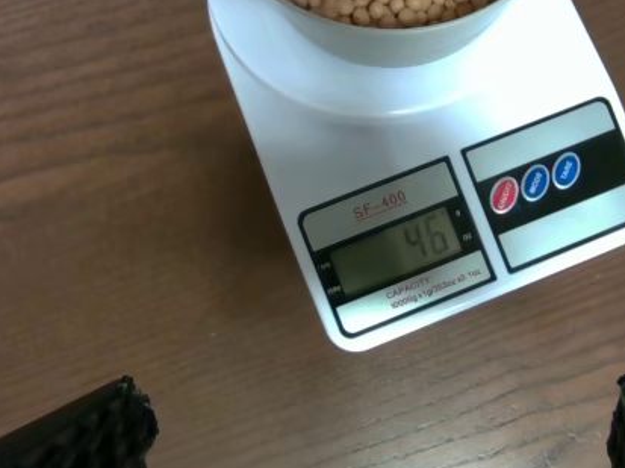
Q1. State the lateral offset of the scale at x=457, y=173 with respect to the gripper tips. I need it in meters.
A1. Best guess: 0.031 m to the right.

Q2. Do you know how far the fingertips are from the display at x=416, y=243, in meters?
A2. Distance is 0.115 m.

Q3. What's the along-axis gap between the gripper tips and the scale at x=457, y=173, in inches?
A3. 5.0 in ahead.

